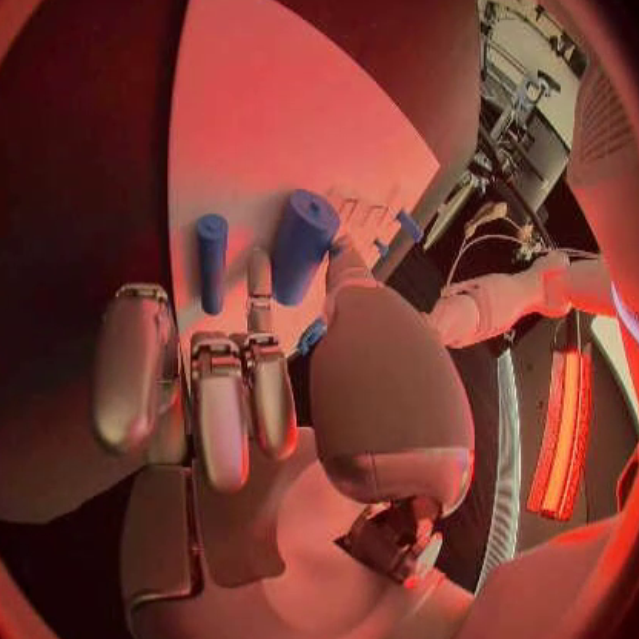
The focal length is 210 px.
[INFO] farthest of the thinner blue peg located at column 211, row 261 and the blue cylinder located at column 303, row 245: The blue cylinder.
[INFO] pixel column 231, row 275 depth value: 12.5 centimetres.
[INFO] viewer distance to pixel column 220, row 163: 7.1 centimetres.
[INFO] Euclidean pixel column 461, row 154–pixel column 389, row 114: 42.0 centimetres.
